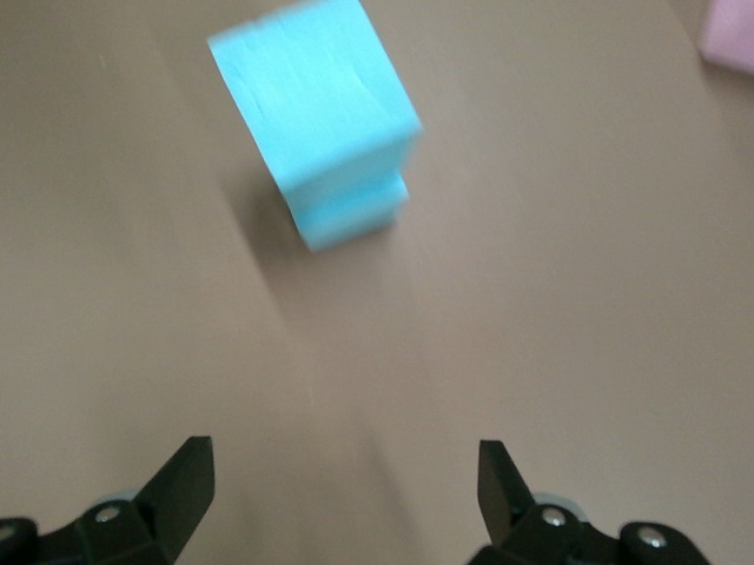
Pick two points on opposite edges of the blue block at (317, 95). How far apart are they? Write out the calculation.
True size ≈ 5.9 cm
Endpoints: (250, 130), (389, 60)
Size in pixels = sqrt((389 - 250)^2 + (130 - 60)^2) = 156 px
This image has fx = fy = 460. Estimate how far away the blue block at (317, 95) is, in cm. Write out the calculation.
Depth = focal length * true size / size in pixels = 460 * 5.9 / 156 = 17.4 cm
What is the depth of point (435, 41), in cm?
30.0
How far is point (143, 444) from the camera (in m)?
0.28
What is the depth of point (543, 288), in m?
0.30
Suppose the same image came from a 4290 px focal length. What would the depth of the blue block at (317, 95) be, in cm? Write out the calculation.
Depth = focal length * true size / size in pixels = 4290 * 5.9 / 156 = 162.2 cm
